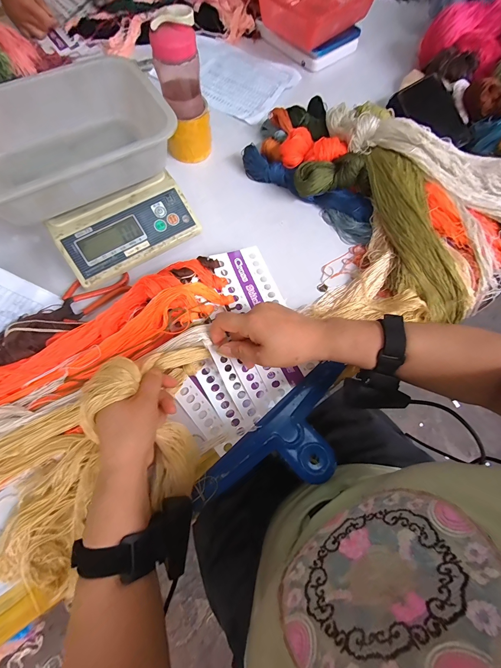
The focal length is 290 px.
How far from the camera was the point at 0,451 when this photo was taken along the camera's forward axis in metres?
0.340

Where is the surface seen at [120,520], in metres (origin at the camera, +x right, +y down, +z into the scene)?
(-0.119, 0.170, 0.264)

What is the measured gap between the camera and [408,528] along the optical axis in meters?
0.215

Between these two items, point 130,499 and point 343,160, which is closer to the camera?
point 130,499

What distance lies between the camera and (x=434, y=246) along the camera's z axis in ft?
1.419

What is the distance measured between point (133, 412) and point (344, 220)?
448 mm

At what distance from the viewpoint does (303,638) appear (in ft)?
0.612

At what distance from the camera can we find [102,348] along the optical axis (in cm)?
38.8

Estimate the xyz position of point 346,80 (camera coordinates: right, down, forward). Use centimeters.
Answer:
(25.4, -67.4, 77.0)

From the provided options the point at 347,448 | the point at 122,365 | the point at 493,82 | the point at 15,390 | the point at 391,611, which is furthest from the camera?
the point at 493,82

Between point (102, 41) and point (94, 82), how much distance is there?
0.417 meters

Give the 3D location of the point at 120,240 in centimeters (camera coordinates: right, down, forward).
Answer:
(-19.8, -14.2, 44.1)

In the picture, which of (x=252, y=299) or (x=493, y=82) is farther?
(x=493, y=82)

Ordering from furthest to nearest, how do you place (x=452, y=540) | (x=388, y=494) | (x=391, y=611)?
1. (x=388, y=494)
2. (x=452, y=540)
3. (x=391, y=611)

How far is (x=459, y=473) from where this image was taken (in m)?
0.247

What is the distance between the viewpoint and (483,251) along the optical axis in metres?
0.452

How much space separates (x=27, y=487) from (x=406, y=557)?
39.2 cm

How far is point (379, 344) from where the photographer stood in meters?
0.315

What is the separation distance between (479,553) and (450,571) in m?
0.024

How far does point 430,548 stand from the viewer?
0.661 feet

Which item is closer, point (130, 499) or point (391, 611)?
point (391, 611)

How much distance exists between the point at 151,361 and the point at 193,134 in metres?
0.410

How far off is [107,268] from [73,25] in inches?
28.14
